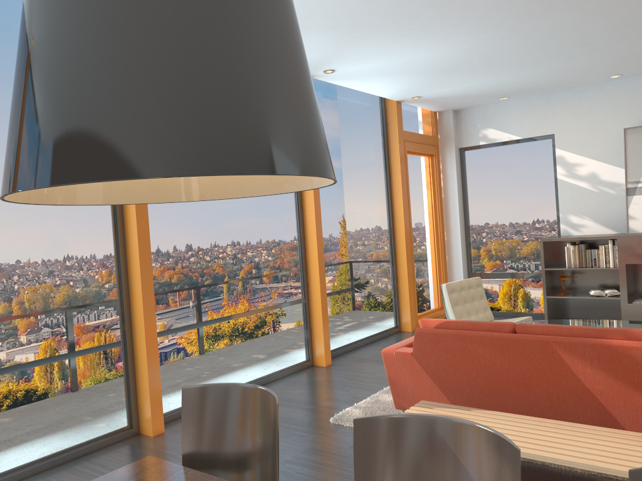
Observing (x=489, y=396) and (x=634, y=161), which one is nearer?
(x=489, y=396)

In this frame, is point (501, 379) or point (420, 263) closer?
point (501, 379)

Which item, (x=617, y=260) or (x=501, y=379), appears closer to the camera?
(x=501, y=379)

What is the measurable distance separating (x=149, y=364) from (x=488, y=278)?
566 cm

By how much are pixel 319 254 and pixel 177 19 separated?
529cm

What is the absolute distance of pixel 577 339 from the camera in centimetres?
309

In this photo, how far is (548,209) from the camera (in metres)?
7.86

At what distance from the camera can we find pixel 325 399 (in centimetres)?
489

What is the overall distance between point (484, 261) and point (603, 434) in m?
5.74

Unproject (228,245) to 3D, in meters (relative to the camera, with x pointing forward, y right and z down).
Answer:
(5.24, -0.87, 0.10)

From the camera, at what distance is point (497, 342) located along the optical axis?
132 inches

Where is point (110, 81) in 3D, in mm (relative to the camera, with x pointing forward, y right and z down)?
(743, -282, -207)

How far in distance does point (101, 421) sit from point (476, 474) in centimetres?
345

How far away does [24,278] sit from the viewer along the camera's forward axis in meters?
3.75

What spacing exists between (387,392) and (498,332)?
5.81ft

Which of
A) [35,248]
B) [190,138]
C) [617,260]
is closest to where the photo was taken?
[190,138]

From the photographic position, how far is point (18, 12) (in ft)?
12.5

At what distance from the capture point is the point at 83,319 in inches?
160

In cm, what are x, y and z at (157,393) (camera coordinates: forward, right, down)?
(431, -127, 122)

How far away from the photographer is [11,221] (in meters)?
3.70

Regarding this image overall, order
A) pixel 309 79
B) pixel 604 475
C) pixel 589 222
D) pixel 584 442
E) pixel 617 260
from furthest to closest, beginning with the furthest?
pixel 589 222, pixel 617 260, pixel 604 475, pixel 584 442, pixel 309 79

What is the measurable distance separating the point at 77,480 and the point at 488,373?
2.70m

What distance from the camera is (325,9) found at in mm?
4176
